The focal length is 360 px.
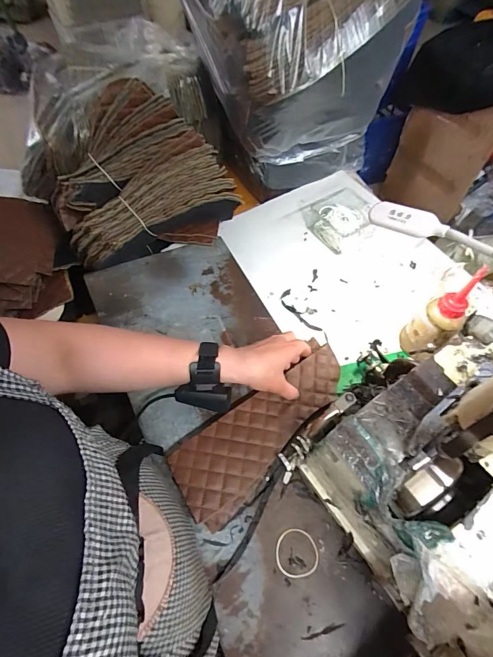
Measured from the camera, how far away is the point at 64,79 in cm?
65.3

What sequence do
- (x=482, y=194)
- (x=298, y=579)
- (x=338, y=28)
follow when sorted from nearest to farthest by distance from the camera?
(x=298, y=579), (x=338, y=28), (x=482, y=194)

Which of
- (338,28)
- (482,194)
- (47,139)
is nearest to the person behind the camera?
(338,28)

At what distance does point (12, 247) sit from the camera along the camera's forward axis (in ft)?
1.937

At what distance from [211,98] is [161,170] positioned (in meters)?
0.206

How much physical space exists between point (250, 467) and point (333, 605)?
170 mm

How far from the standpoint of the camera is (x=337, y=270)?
2.093ft

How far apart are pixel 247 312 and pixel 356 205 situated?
301 millimetres

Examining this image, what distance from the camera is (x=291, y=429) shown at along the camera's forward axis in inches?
18.85

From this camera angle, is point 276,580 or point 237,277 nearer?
point 276,580

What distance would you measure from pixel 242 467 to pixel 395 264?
45.0cm

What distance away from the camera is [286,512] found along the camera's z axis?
0.445 meters

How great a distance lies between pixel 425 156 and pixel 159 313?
1.441 metres

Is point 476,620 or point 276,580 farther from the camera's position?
point 276,580

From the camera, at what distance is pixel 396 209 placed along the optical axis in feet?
1.241

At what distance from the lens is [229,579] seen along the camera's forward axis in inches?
16.06

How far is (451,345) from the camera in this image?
41.4 centimetres

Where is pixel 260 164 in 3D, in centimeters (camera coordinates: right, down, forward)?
(2.7, -31.7, 68.8)

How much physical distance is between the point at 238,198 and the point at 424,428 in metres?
0.457

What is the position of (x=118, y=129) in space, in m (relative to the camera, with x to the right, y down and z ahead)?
(-0.213, -0.331, 0.592)

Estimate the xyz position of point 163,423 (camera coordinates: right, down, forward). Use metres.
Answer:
(-0.117, 0.133, 0.499)

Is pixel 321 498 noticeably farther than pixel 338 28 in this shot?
No

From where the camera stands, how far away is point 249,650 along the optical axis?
0.376 metres
